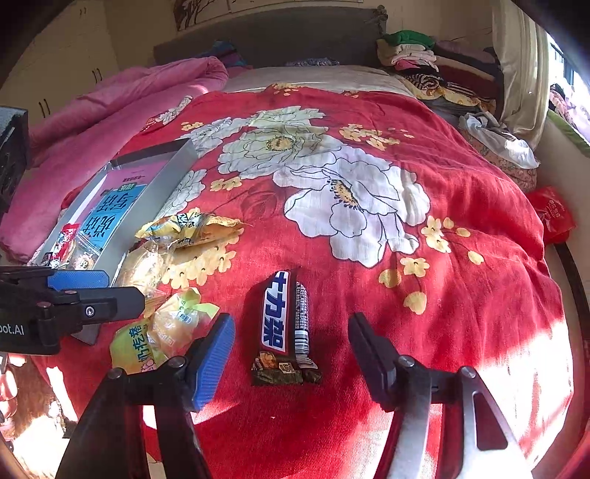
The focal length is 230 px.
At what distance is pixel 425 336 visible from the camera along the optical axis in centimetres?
11.4

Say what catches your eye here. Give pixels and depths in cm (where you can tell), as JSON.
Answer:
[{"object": "pink quilt", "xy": [110, 107]}, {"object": "red bag", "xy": [553, 217]}, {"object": "dark chocolate bar", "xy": [284, 324], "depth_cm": 12.3}]

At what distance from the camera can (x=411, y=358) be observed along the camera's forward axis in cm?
7.0

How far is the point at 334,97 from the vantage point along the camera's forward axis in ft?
1.429

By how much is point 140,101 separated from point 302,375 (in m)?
0.905

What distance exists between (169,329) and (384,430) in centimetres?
14.2

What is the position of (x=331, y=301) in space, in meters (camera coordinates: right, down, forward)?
(0.025, 0.029, 0.144)

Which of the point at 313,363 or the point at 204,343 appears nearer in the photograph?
the point at 204,343

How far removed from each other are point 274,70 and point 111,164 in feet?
4.129

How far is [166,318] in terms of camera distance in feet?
0.422

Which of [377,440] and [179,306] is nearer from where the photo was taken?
[377,440]

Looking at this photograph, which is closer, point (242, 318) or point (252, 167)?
point (242, 318)

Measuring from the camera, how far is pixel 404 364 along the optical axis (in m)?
0.067

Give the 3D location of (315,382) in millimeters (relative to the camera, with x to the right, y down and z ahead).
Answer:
(13, 68, 110)

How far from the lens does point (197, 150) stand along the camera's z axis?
12.04 inches

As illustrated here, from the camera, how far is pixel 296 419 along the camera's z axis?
9.6cm

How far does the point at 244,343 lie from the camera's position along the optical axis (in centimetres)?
13.3

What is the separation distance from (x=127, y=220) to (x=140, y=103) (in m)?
0.670
